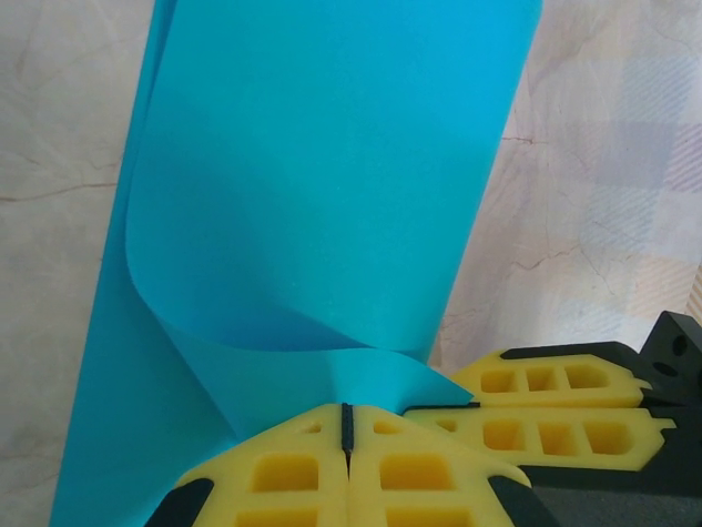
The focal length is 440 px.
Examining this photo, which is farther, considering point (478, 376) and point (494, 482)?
point (478, 376)

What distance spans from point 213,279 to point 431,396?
74 mm

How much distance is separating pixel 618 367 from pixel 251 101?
0.392 feet

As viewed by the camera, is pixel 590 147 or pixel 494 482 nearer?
pixel 494 482

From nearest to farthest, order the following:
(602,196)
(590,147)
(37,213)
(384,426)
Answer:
(37,213)
(384,426)
(590,147)
(602,196)

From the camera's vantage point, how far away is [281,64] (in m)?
0.079

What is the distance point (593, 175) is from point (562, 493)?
15.9 cm

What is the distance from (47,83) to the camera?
2.26 inches

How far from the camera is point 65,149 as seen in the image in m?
0.061

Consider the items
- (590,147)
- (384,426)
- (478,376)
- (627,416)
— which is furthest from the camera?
(590,147)

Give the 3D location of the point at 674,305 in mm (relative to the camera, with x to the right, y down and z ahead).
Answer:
(335, 44, 450)

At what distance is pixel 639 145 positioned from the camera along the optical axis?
0.242 metres

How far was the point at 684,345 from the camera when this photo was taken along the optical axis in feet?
0.445

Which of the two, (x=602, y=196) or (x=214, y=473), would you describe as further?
(x=602, y=196)

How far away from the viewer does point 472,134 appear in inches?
4.85

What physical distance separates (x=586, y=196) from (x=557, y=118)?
56 mm

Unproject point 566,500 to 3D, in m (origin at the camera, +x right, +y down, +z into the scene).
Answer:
(0.046, 0.050, 0.092)

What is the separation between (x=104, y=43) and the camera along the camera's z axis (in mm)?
61

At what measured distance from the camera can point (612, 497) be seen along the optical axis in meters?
0.089

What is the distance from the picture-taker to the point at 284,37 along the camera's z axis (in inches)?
3.05

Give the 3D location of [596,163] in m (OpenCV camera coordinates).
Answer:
(0.114, -0.046, 0.203)

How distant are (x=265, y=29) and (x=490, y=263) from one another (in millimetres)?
110

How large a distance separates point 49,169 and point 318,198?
48 millimetres
